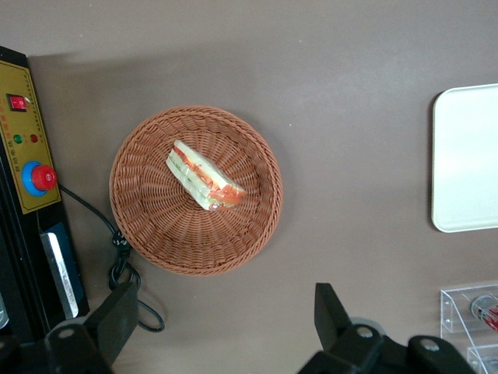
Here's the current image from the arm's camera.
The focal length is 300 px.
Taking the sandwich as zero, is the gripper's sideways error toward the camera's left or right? right
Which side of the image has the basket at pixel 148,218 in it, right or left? left
